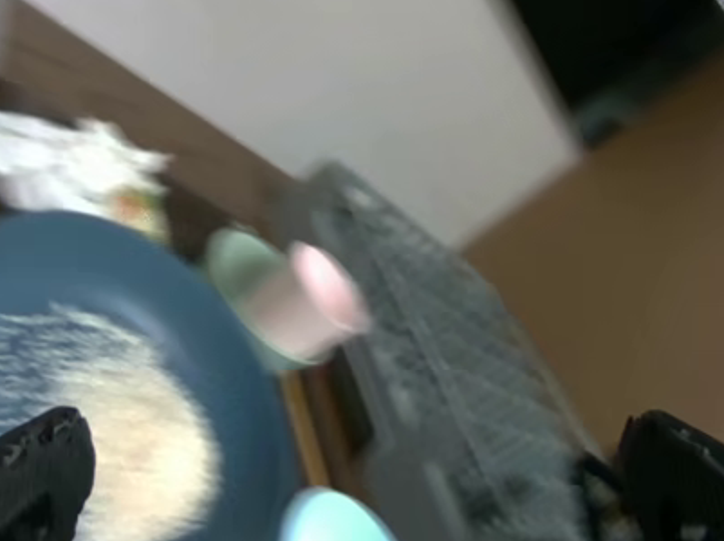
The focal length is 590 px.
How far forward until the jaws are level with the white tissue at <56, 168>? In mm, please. Approximately 291 millimetres.
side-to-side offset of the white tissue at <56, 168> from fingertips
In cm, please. Something like 19.6 centimetres to the left.
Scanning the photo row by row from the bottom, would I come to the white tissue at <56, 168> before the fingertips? No.
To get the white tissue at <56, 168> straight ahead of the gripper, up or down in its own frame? You'd move down.
